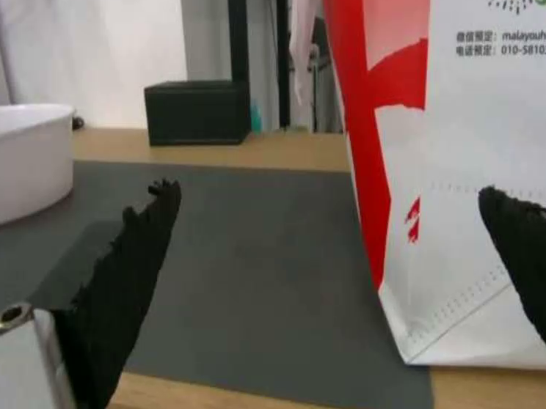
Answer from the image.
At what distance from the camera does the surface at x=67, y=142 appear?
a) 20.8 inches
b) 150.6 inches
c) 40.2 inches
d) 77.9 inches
a
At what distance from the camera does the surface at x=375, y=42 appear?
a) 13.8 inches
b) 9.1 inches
b
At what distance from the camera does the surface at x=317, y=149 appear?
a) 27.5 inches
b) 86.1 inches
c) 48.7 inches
a
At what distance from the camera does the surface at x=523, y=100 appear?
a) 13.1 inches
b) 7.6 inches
b
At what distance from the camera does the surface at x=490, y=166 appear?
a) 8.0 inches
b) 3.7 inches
a
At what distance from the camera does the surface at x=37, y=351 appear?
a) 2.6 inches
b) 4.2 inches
a
